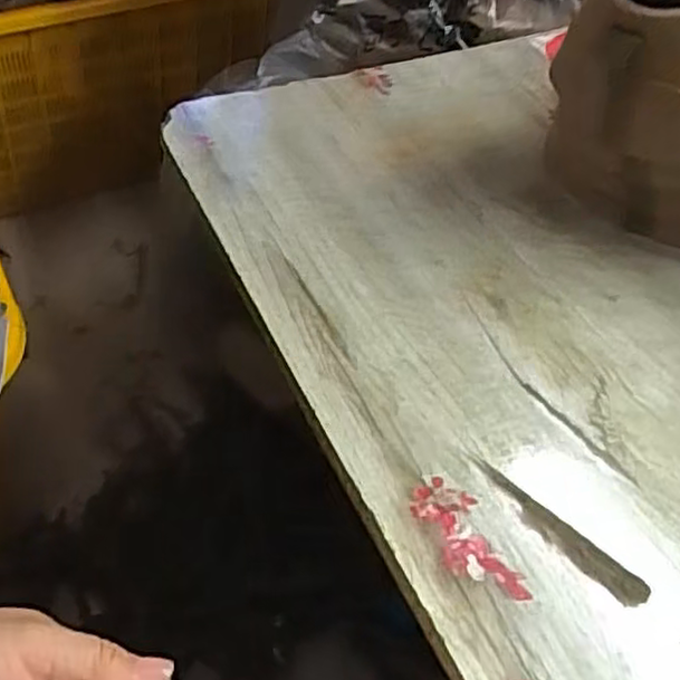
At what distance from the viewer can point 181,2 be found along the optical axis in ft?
3.71

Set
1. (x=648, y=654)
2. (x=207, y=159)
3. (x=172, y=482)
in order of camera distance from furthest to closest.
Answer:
(x=172, y=482)
(x=207, y=159)
(x=648, y=654)

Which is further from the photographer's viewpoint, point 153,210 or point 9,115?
point 153,210

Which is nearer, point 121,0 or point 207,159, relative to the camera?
point 207,159

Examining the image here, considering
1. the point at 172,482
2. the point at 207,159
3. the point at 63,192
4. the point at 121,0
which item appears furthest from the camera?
the point at 63,192

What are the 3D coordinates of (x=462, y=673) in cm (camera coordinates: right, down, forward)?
(5.5, 15.3, 37.4)

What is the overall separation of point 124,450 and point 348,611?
0.37 meters

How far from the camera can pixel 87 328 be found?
113.5 centimetres

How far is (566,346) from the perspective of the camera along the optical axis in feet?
1.69

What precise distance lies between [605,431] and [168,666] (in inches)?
11.20

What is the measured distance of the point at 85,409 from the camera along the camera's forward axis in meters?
1.07

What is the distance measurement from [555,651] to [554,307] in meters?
0.23

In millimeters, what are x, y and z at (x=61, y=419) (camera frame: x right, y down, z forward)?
(-400, 114, 1066)

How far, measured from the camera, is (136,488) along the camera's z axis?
92.1 cm

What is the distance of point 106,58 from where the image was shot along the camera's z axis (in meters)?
1.14

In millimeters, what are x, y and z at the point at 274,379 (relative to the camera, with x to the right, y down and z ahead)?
(-90, 51, 1014)

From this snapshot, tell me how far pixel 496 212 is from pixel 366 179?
0.10m

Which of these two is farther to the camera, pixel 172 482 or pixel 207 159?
pixel 172 482

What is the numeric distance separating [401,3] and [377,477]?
58.8cm

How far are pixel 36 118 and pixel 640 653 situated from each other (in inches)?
44.34

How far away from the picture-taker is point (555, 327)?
0.52 m

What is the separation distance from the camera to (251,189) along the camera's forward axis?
55.8 cm

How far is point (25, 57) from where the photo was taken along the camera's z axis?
106.3 centimetres
